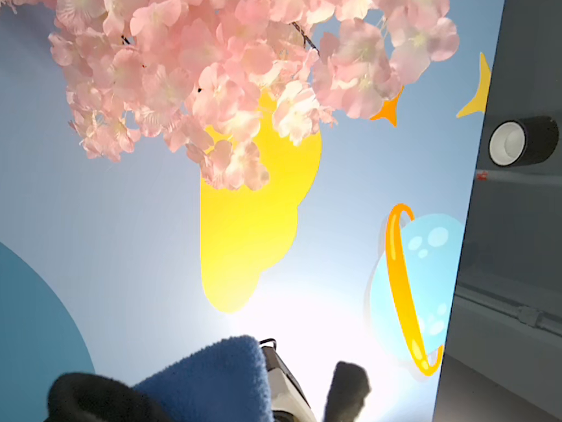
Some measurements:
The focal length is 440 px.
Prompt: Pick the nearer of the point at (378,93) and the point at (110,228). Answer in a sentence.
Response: Between the point at (110,228) and the point at (378,93), the nearer to the camera turns out to be the point at (378,93).

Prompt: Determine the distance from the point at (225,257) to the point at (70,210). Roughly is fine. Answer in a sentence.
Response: The actual distance between the point at (225,257) and the point at (70,210) is close to 22 cm.

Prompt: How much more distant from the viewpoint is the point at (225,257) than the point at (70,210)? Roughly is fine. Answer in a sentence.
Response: From the viewpoint, the point at (225,257) is farther than the point at (70,210) by approximately 10 cm.

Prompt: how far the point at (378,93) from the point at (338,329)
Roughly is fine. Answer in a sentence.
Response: The Euclidean distance from the point at (378,93) to the point at (338,329) measures 46 cm.

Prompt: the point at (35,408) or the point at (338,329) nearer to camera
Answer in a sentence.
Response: Depth-wise, of the point at (35,408) and the point at (338,329), the nearer is the point at (35,408).

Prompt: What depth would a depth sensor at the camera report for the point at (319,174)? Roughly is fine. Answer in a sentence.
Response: In camera coordinates, the point at (319,174) has a depth of 64 cm.

